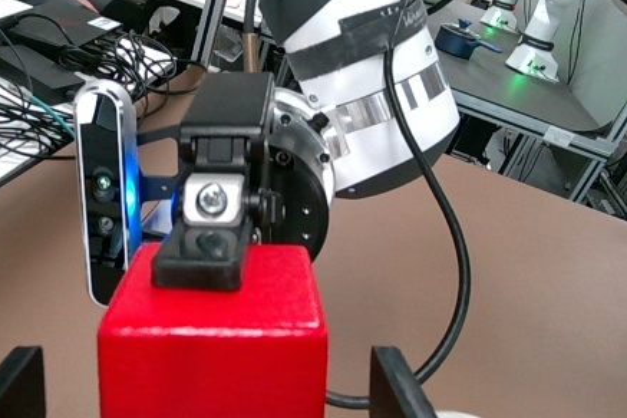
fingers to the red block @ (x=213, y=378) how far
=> 2.3 cm
